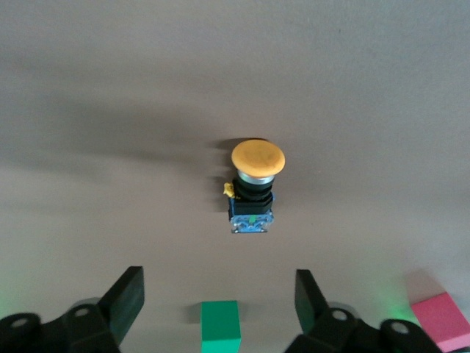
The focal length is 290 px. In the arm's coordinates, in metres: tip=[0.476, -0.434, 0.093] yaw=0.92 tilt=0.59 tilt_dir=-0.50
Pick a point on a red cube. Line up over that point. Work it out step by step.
Red cube: at (443, 319)
Where the gripper would land: (212, 180)
Error right in the picture ≈ 0.323 m
Error up in the picture ≈ -0.283 m
Picture right, in the arm's axes = (cos(yaw), sin(yaw)) = (cos(0.92), sin(0.92)) = (0.606, 0.796)
Picture up, in the arm's axes = (-sin(yaw), cos(yaw)) = (-0.796, 0.606)
Move = error right × picture right + error up × picture up = 0.323 × (0.606, 0.796) + (-0.283) × (-0.796, 0.606) = (0.421, 0.086) m
Target = tip + move = (0.476, -0.434) + (0.421, 0.086) = (0.897, -0.348) m
Distance to move = √(0.421² + 0.086²) = 0.430 m
Lined up before the move (within 0.02 m)? 0.430 ≥ 0.02, so no
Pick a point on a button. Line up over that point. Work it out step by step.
Button: at (253, 184)
Where the gripper would land: (212, 180)
Error right in the picture ≈ 0.030 m
Error up in the picture ≈ 0.017 m
Picture right, in the arm's axes = (cos(yaw), sin(yaw)) = (cos(0.92), sin(0.92)) = (0.606, 0.796)
Picture up, in the arm's axes = (-sin(yaw), cos(yaw)) = (-0.796, 0.606)
Move = error right × picture right + error up × picture up = 0.030 × (0.606, 0.796) + 0.017 × (-0.796, 0.606) = (0.005, 0.034) m
Target = tip + move = (0.476, -0.434) + (0.005, 0.034) = (0.481, -0.400) m
Distance to move = √(0.005² + 0.034²) = 0.034 m
Lined up before the move (within 0.02 m)? 0.034 ≥ 0.02, so no
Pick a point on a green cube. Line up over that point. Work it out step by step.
Green cube: at (220, 323)
Where the gripper would land: (212, 180)
Error right in the picture ≈ -0.006 m (as if seen from straight overhead; perspective puts the point's pixel right of the landing spot)
Error up in the picture ≈ -0.216 m
Picture right, in the arm's axes = (cos(yaw), sin(yaw)) = (cos(0.92), sin(0.92)) = (0.606, 0.796)
Picture up, in the arm's axes = (-sin(yaw), cos(yaw)) = (-0.796, 0.606)
Move = error right × picture right + error up × picture up = -0.006 × (0.606, 0.796) + (-0.216) × (-0.796, 0.606) = (0.168, -0.136) m
Target = tip + move = (0.476, -0.434) + (0.168, -0.136) = (0.644, -0.570) m
Distance to move = √(0.168² + (-0.136)²) = 0.216 m
Lined up before the move (within 0.02 m)? 0.216 ≥ 0.02, so no
